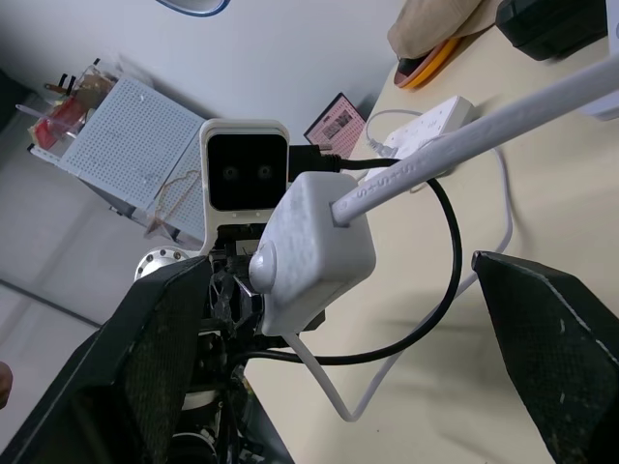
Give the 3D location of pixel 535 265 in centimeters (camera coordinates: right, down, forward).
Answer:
(5.0, 0.7, 8.1)

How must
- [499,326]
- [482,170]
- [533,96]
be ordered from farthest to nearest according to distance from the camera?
[482,170] > [499,326] > [533,96]

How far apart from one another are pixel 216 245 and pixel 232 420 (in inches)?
6.32

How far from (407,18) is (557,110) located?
598 millimetres

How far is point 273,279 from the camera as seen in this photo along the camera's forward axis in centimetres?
11.0

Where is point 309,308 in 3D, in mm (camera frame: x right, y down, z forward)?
(1, 21, 106)

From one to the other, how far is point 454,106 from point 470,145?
1.250 ft

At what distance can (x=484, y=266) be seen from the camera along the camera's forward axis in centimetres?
9.6

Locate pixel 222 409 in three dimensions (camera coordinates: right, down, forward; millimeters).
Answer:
(-61, 133, 285)

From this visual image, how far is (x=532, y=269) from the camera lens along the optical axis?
7.7 cm

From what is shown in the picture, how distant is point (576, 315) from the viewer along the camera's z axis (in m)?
0.06

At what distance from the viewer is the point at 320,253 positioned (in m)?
0.08

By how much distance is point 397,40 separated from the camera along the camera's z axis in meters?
0.59

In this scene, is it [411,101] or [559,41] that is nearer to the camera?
[559,41]

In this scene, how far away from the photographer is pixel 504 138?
0.222ft

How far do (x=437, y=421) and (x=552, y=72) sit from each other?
0.32m

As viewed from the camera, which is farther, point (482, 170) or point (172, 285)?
point (482, 170)

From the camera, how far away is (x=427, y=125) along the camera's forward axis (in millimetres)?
449

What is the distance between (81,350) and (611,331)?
85 millimetres

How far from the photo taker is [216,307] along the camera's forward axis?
0.627ft

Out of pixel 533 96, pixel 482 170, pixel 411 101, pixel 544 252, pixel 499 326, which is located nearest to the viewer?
pixel 533 96

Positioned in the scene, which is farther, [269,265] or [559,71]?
[559,71]

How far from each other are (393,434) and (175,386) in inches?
10.33
